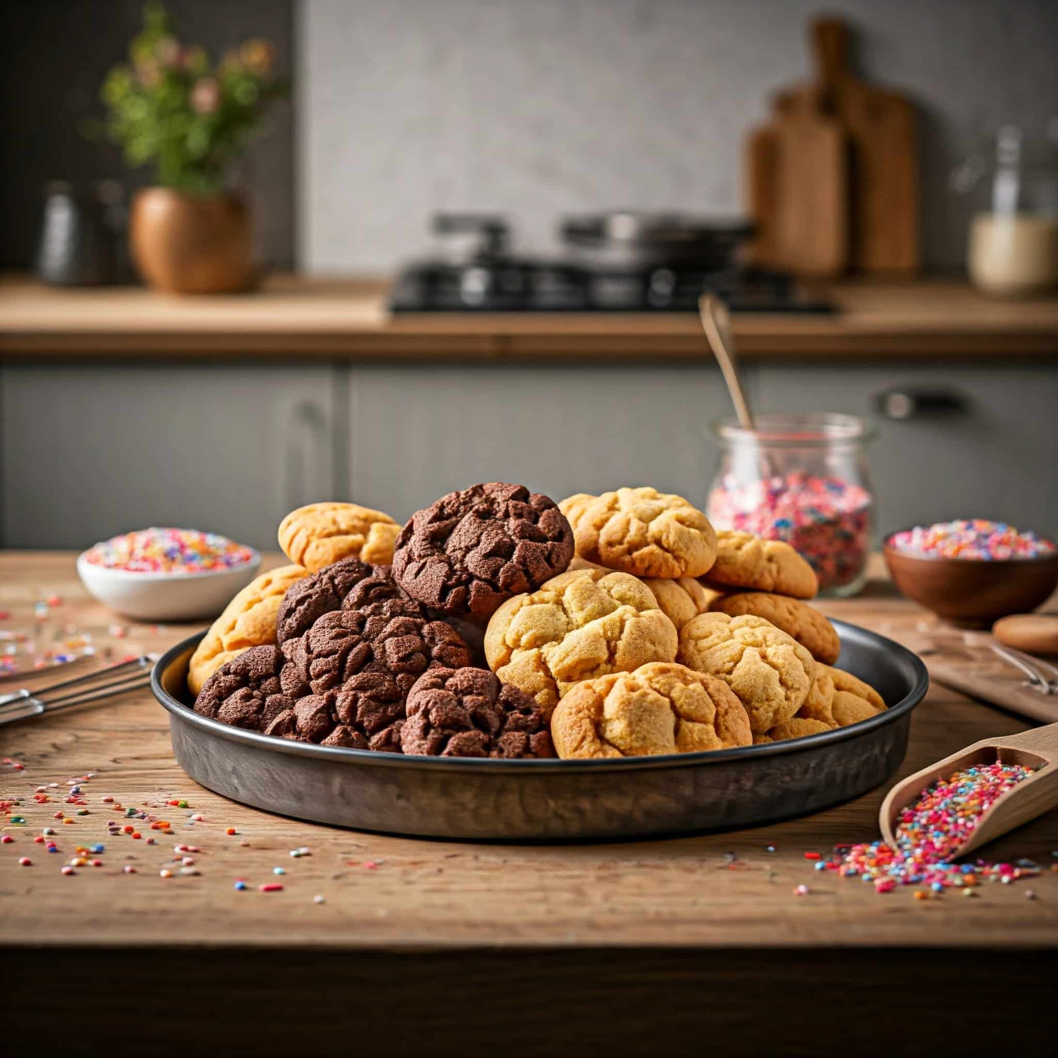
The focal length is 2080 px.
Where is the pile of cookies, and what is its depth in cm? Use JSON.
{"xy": [526, 635], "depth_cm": 73.6}
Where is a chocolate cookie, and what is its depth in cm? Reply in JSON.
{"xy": [481, 549], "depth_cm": 75.7}
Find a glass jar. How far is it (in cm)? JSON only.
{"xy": [800, 491], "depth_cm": 103.9}
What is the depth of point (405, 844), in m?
0.704
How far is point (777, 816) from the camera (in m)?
0.719
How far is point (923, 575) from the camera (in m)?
0.970
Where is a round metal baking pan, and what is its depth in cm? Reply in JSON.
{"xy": [553, 785], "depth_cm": 68.9}
